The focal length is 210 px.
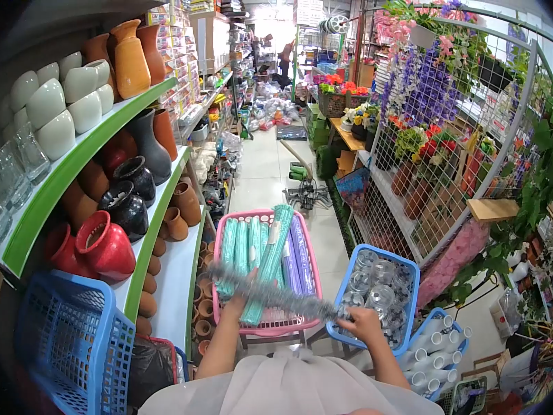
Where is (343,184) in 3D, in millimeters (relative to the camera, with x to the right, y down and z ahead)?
(473, -163, 1453)

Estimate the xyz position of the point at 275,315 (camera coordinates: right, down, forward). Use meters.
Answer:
(-0.005, 0.375, 0.665)

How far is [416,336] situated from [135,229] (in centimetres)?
111.8

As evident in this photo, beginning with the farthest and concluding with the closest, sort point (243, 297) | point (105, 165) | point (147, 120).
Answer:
1. point (147, 120)
2. point (105, 165)
3. point (243, 297)

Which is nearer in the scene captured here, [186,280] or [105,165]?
[105,165]

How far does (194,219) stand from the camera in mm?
1062

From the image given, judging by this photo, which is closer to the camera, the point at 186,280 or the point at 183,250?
the point at 186,280

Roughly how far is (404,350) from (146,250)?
35.77 inches

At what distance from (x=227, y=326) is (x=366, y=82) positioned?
263.4cm

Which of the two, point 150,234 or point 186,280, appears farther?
point 186,280

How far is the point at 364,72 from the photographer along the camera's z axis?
1.969 meters

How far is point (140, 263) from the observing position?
1.591ft

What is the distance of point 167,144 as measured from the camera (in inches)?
29.31

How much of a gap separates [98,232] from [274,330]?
0.541 meters

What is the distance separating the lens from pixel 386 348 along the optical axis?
0.367 metres

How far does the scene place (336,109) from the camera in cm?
188.9

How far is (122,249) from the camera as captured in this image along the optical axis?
402 mm

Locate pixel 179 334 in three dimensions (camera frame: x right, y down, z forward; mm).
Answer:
(-404, 519, 689)

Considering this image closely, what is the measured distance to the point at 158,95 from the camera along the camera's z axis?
1.896 ft

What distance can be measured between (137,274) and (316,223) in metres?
1.666

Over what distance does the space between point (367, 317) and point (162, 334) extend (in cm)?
80.6

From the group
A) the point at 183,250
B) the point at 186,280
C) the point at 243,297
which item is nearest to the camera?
the point at 243,297

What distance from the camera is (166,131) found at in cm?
73.0
